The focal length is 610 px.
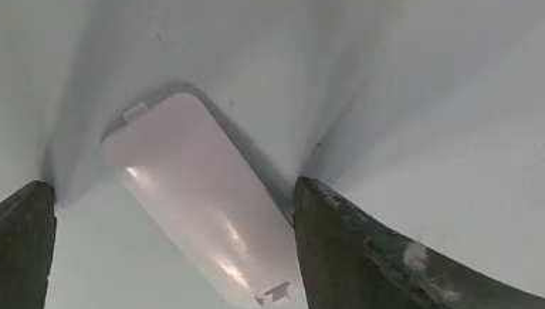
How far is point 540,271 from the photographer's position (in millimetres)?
179

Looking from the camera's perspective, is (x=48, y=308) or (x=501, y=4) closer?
(x=501, y=4)

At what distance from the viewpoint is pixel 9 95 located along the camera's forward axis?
5.09 inches

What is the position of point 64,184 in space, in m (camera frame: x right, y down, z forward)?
(-0.051, 0.008, 0.144)

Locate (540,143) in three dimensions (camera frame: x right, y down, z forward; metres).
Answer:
(0.062, -0.003, 0.155)

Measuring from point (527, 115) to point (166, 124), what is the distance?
3.25 inches

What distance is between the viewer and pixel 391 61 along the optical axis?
0.450 feet

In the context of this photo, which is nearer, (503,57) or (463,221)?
(503,57)

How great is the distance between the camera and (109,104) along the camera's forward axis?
0.134m

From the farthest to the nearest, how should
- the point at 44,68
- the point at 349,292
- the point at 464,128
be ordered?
1. the point at 464,128
2. the point at 44,68
3. the point at 349,292

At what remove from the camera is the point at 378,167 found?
6.01 inches

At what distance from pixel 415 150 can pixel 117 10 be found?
77mm

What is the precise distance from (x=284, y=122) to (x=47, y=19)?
0.189 ft

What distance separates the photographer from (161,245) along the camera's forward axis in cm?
15.9

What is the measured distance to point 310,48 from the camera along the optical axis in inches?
5.24

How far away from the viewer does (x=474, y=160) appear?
0.155m

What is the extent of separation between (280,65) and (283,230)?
0.153 feet

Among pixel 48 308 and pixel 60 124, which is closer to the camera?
pixel 60 124

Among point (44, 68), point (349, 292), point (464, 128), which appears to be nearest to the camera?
point (349, 292)

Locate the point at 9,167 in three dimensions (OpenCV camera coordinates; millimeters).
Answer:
(-63, 3, 140)

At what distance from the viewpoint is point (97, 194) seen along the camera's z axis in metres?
0.147

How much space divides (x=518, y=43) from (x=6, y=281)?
11.4 centimetres

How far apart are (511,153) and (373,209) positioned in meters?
0.034
